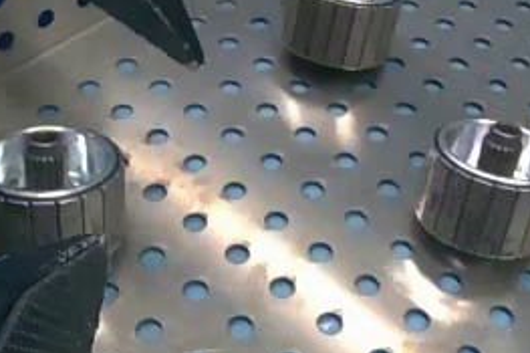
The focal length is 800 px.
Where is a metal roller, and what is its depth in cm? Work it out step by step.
Position in the image: (494, 178)
Edge pixels: (472, 252), (509, 126)
Size in pixels = sqrt((509 - 472)**2 + (252 - 126)**2) = 131 px
Actual size ~ 3.6 cm
Depth = focal length * actual size / size in pixels = 800 * 3.6 / 131 = 22.0 cm
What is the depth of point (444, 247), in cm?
22.6
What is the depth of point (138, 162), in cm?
23.7
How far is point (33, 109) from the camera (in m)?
0.25
